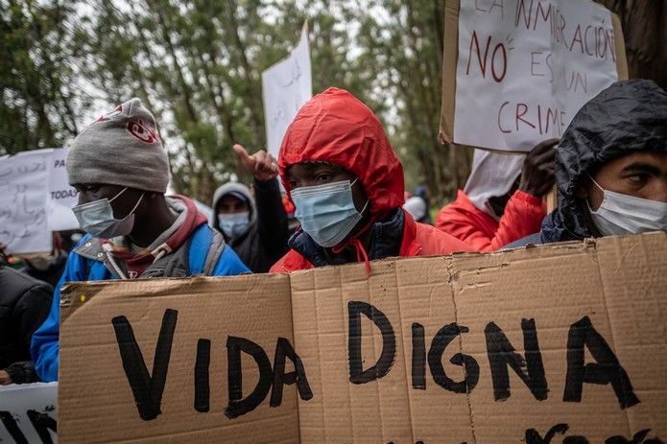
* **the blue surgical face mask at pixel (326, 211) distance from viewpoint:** 1.19 m
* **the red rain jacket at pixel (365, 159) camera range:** 1.23 m
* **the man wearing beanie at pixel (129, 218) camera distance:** 1.36 m
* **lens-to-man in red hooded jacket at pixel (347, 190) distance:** 1.21 m
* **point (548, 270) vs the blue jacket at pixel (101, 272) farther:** the blue jacket at pixel (101, 272)
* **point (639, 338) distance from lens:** 0.85 m
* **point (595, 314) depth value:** 0.87 m
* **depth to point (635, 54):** 1.64 m
